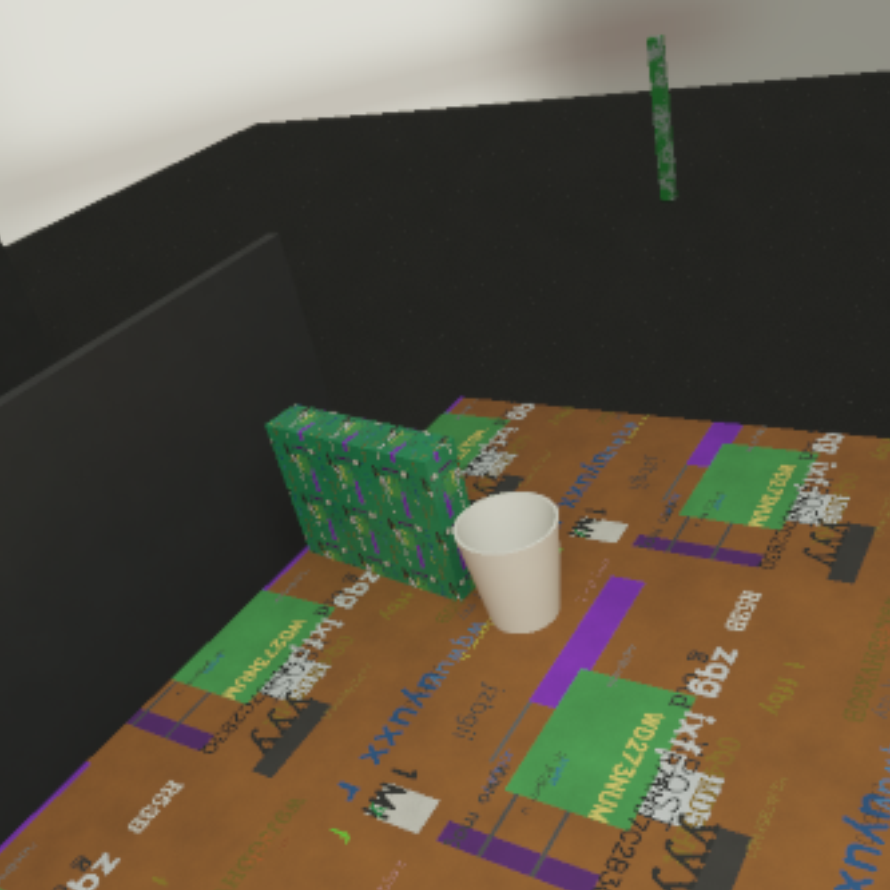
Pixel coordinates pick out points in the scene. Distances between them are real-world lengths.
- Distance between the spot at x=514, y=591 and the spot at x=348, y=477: 7.8 inches
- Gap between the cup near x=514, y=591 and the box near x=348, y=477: 0.6 inches
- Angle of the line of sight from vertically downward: 61 deg
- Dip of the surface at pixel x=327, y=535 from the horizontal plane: 90 deg
